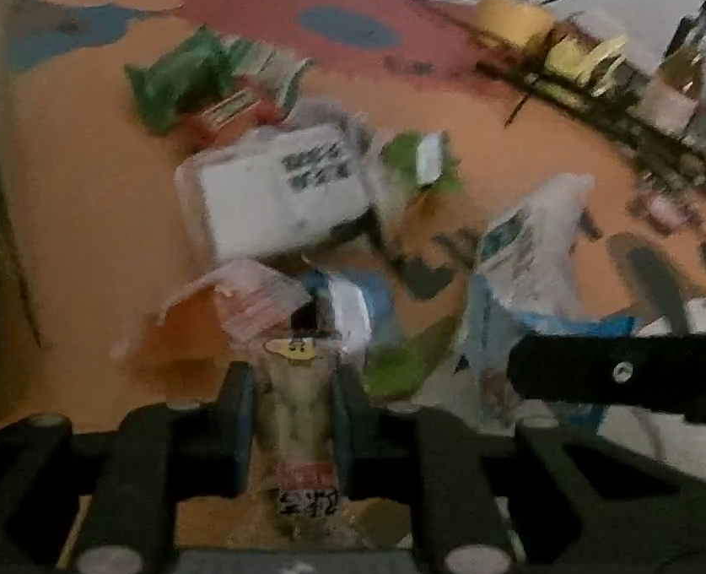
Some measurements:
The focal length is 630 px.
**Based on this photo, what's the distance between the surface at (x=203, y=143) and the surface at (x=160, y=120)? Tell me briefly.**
They're about 3.2 cm apart.

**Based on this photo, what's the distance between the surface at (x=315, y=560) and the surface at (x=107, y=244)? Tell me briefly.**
They're about 21.1 cm apart.

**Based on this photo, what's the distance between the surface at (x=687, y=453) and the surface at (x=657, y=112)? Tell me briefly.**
They're about 37.9 cm apart.

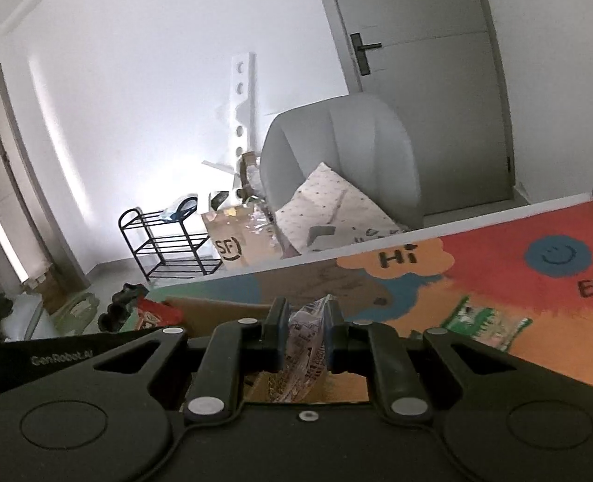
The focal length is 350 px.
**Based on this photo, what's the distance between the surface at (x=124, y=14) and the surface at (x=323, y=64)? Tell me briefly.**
They're about 129.4 cm apart.

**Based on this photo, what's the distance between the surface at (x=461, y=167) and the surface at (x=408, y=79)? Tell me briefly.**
They're about 59.1 cm apart.

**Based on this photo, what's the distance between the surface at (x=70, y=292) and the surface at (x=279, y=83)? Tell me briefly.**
They're about 237.9 cm apart.

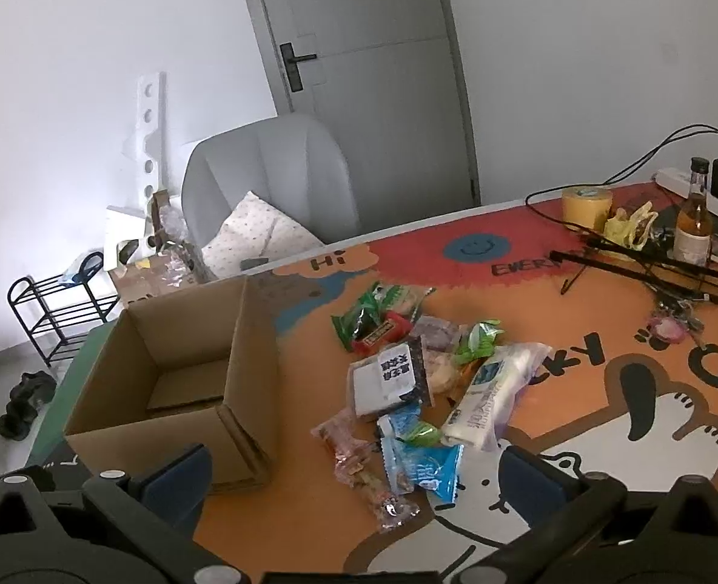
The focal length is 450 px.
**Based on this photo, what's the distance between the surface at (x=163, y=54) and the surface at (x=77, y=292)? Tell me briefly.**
They're about 125.8 cm apart.

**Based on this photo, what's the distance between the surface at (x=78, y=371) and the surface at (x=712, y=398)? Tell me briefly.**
They're about 79.6 cm apart.

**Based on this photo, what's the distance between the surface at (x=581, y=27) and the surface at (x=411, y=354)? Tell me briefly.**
They're about 113.1 cm apart.

